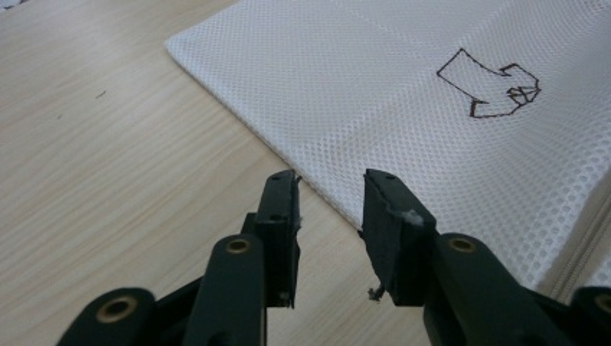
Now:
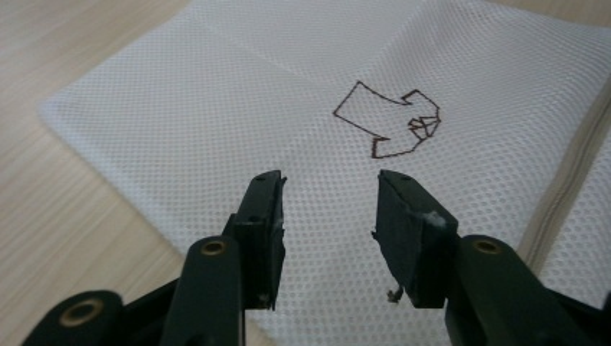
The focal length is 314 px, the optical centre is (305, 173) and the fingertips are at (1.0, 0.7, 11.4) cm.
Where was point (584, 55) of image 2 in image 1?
out of view
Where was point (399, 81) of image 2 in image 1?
[500, 54]
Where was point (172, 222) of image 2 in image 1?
[289, 147]
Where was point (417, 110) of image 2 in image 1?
[516, 81]
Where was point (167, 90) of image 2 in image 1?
[280, 39]
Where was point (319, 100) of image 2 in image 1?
[423, 60]
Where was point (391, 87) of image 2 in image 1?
[491, 58]
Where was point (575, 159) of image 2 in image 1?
out of view
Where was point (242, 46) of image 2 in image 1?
[349, 8]
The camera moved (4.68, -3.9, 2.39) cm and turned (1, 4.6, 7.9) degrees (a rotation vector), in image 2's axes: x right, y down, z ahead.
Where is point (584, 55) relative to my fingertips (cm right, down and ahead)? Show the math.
In image 1: out of view, so can't triangulate
Depth by eye ≈ 21.4 cm
Right of the camera ≈ 19.2 cm
Down from the camera ≈ -8.1 cm
From the fingertips = (right, down, depth) − fingertips = (19.2, -8.1, 21.4) − (1.0, 0.7, 11.4) = (18.2, -8.8, 10.0) cm
Between the fingers? no
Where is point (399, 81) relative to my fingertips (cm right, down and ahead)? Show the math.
In image 1: (500, 54)
Lens distortion: small
With the camera's turn undone = (500, 54) rotated by (-1, -4.6, -7.9) degrees = (449, 42)
Shift in x = 449 − 399 = 50 px
Pixels from centre = 449 − 305 = 144 px
Depth = (focal length × move right − pixels from centre × move ahead) / shift = (314 × 4.68 − 144 × 2.39) / 50 = (1469.52 − 344.16) / 50 = 1125.36 / 50 = 22.5 cm
Right of the camera = (x − centre x) × depth / focal length = (399 − 305) × 22.5 / 314 = 6.7 cm
Down from the camera = (y − centre y) × depth / focal length = (81 − 173) × 22.5 / 314 = -6.6 cm
From the fingertips = (right, down, depth) − fingertips = (6.7, -6.6, 22.5) − (1.0, 0.7, 11.4) = (5.7, -7.3, 11.1) cm
Between the fingers? no
